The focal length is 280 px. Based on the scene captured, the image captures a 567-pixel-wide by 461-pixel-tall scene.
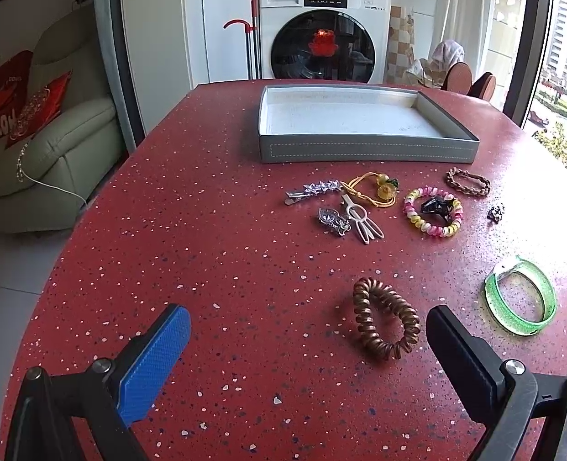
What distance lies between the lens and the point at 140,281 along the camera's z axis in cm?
21.1

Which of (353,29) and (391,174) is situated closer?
(391,174)

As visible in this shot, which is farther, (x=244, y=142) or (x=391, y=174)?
(x=244, y=142)

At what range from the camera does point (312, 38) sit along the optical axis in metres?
1.064

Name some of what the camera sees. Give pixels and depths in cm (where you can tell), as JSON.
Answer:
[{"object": "charm", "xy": [372, 187], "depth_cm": 28.3}, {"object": "white clip", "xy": [363, 223], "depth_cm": 23.8}, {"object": "pastel bead bracelet", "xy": [433, 212]}, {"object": "brown coil hair tie", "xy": [385, 326]}, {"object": "worktop", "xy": [212, 269], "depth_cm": 21.7}, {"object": "star hair clip", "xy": [313, 190], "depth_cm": 26.8}]

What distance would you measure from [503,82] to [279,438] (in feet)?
6.654

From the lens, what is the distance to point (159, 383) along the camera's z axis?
82 millimetres

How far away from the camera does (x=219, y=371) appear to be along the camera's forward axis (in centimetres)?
15.8

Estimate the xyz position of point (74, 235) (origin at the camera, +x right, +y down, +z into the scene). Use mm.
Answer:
(-235, 7, 252)

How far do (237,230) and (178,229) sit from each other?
5.9cm

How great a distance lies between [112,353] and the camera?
0.165 metres

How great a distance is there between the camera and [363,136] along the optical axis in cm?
29.3

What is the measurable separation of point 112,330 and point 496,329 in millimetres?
293

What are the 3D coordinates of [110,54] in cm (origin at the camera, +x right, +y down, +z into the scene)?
(-72.2, -69.9, 81.9)

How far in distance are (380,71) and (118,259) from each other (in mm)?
1406

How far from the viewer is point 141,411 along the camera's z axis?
66 millimetres

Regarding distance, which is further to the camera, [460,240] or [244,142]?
[244,142]

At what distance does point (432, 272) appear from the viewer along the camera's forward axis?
0.662 feet
